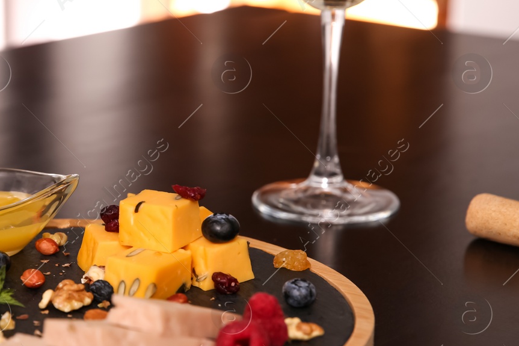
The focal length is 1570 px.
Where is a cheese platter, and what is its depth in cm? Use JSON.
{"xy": [49, 338], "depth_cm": 56.7}
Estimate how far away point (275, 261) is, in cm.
69.3
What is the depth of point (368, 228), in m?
0.77
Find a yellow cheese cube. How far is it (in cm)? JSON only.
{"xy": [149, 272], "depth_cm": 64.0}
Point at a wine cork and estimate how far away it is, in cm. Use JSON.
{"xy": [512, 221], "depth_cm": 73.8}
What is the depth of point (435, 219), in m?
0.79
